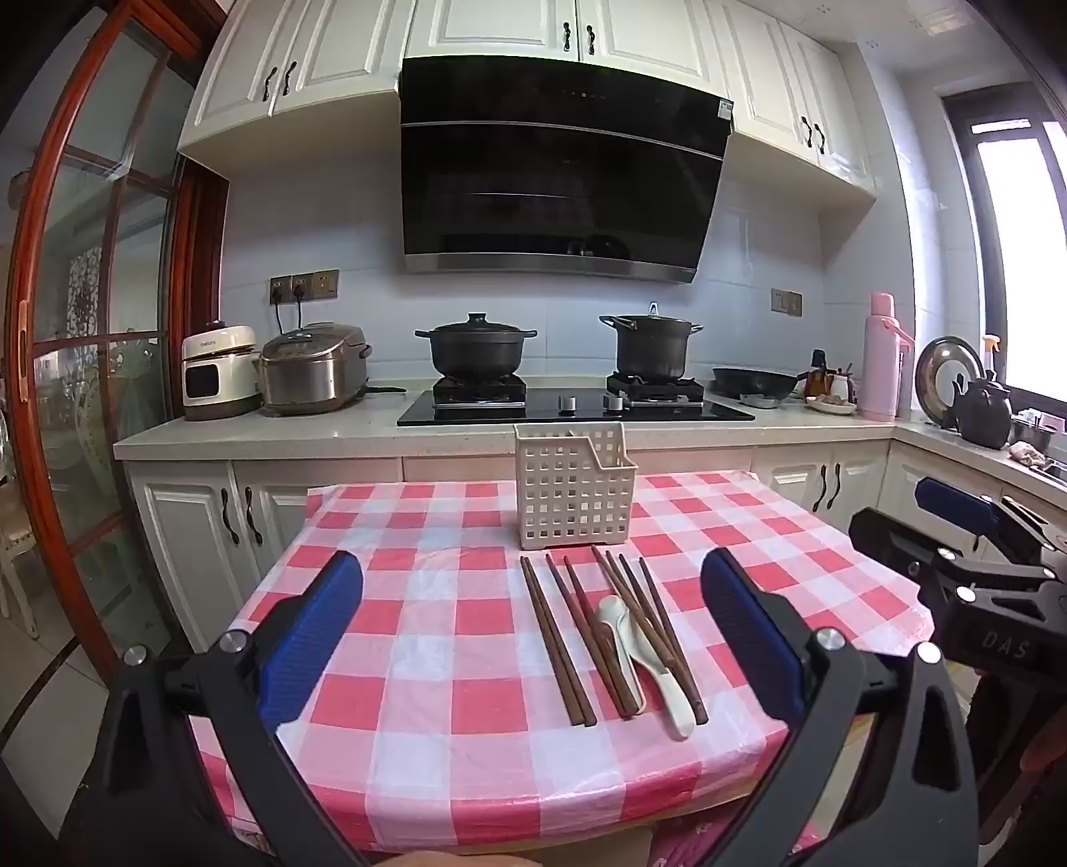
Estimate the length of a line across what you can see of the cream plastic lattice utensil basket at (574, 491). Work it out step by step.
True size ≈ 14.5 cm
Edge pixels: (516, 488), (634, 484)
Size in pixels = √((634 − 516)² + (488 − 484)²) = 118 px
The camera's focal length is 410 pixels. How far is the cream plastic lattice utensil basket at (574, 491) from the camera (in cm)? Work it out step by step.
Distance = focal length × true size / size in pixels = 410 × 14.5 / 118 = 50.4 cm
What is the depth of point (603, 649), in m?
0.319
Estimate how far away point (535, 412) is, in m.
0.888
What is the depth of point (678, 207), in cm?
102.0
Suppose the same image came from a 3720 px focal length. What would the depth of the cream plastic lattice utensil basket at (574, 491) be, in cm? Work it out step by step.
Distance = focal length × true size / size in pixels = 3720 × 14.5 / 118 = 457.1 cm
